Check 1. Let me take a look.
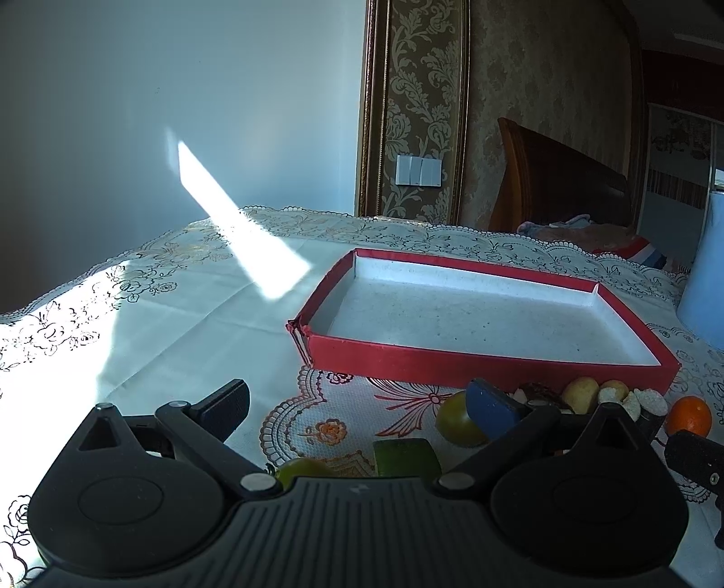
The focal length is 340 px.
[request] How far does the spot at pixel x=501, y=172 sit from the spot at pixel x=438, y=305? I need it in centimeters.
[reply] roughly 112.8 centimeters
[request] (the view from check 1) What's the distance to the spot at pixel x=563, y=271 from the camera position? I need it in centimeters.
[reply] roughly 47.7 centimeters
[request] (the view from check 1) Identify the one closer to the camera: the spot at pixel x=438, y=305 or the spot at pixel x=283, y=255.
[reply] the spot at pixel x=438, y=305
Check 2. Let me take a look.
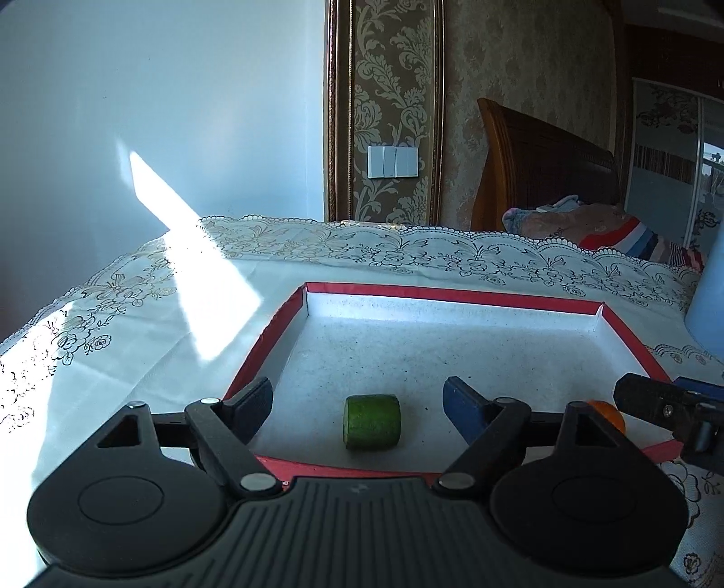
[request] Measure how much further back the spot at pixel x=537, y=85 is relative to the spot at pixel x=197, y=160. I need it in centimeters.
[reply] roughly 48.1 centimeters
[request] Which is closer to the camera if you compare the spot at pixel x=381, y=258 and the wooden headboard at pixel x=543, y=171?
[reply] the spot at pixel x=381, y=258
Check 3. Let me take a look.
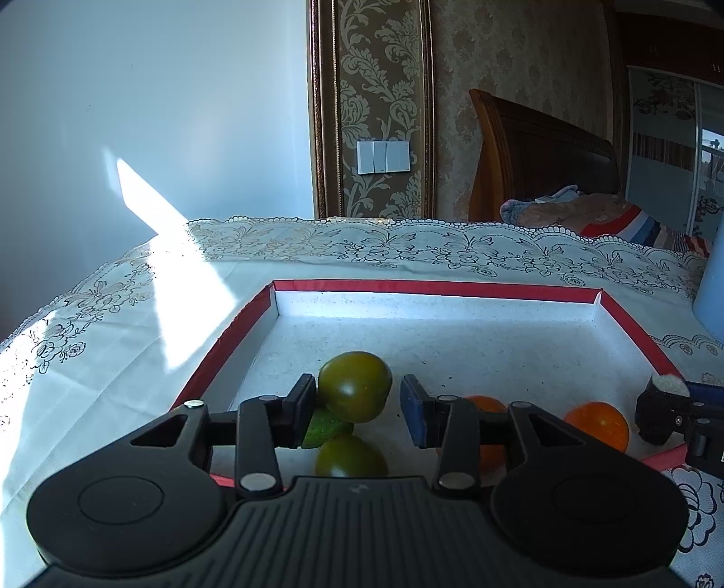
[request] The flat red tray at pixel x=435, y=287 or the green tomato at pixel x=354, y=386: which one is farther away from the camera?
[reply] the flat red tray
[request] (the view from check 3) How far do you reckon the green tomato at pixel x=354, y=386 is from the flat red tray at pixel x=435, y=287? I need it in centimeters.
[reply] roughly 16.4 centimeters
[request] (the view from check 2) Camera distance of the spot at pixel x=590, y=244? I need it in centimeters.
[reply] roughly 91.7 centimeters
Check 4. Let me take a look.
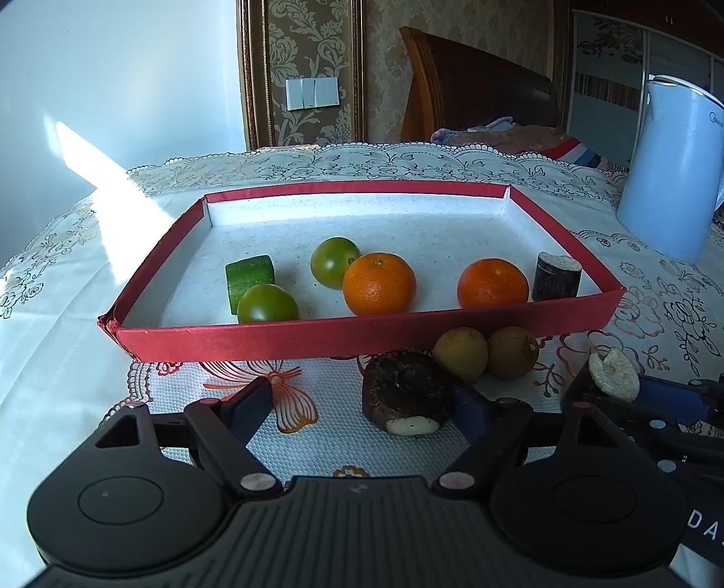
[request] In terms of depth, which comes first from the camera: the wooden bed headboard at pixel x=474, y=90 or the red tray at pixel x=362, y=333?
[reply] the red tray
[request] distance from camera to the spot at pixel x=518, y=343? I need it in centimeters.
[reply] roughly 15.4 centimeters
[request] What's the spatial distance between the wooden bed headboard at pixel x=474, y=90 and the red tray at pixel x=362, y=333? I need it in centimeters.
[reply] roughly 144.6 centimeters
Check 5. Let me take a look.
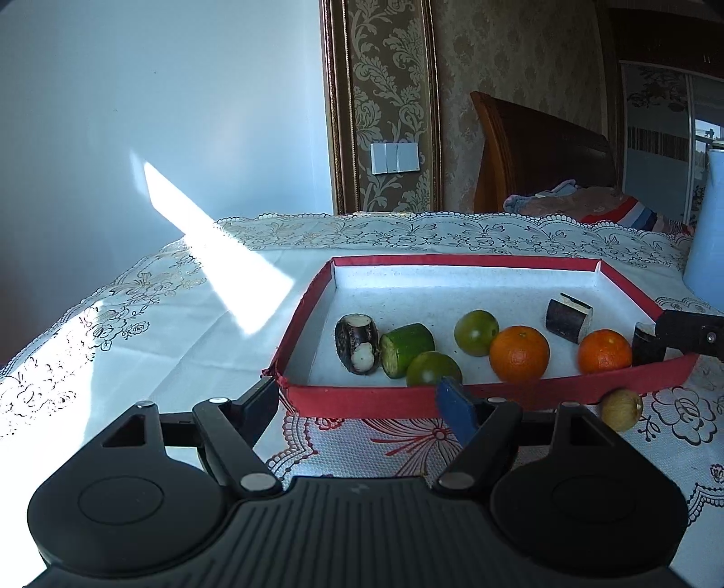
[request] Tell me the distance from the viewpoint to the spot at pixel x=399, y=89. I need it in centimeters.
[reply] roughly 84.1 centimeters
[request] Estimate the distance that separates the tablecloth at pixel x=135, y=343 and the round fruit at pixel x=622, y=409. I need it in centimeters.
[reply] roughly 39.6 centimeters
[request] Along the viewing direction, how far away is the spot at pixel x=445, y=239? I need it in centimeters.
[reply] roughly 49.8 centimeters
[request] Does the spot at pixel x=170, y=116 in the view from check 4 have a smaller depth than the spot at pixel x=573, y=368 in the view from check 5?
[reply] no
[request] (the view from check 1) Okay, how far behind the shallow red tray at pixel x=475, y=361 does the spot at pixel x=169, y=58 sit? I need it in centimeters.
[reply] roughly 37.2 centimeters
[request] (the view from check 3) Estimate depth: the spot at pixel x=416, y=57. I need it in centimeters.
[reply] roughly 78.1 centimeters
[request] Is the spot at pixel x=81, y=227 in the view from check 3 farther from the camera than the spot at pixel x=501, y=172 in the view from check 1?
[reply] no
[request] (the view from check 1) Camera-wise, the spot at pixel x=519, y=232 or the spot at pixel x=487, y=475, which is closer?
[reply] the spot at pixel x=487, y=475
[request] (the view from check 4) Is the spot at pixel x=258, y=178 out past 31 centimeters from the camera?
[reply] yes
